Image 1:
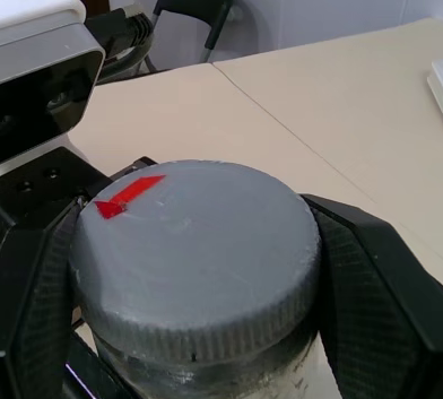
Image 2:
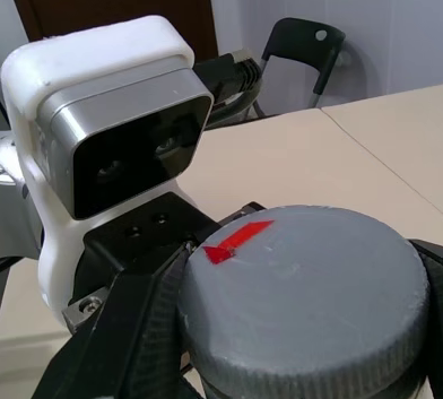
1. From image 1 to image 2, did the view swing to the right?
no
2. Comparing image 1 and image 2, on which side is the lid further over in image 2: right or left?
right
